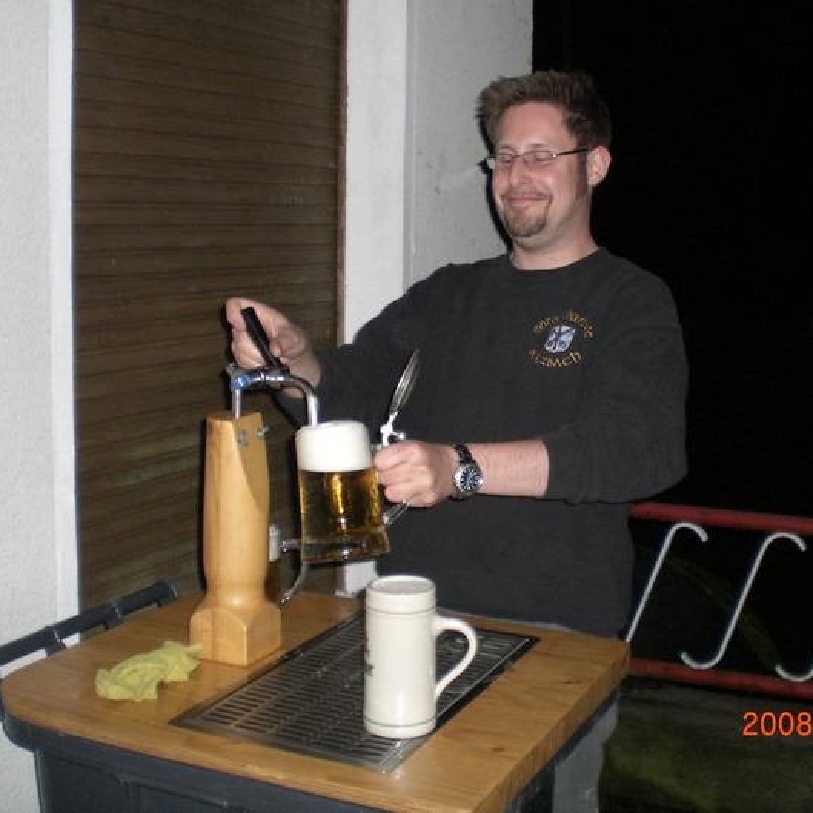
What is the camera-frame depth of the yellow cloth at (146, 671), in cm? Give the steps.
Edge pixels: (95, 693), (197, 651)
Physical size across the line of sight ~ 13.6 cm
Size in pixels = sqrt((197 - 95)**2 + (693 - 651)**2) = 110 px
Focal length ~ 1260 px
Depth = focal length * physical size / size in pixels = 1260 * 13.6 / 110 = 155.8 cm
